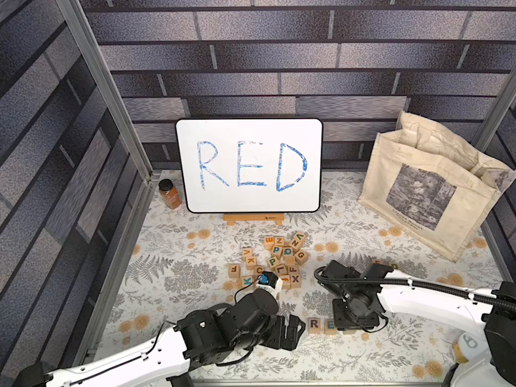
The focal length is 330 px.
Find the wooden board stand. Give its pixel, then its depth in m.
(278, 218), 1.058 m
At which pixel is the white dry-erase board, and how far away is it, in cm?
(231, 165), 98.4 cm
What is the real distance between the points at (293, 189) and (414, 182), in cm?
34.9
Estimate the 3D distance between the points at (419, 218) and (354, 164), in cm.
36.6
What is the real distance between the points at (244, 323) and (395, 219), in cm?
67.6
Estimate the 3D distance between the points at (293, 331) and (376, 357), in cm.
29.0
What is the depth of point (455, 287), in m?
0.514
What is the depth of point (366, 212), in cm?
112.1
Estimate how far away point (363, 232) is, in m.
1.074
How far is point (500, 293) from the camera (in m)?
0.480
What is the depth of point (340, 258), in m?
1.008
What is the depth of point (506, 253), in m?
1.048
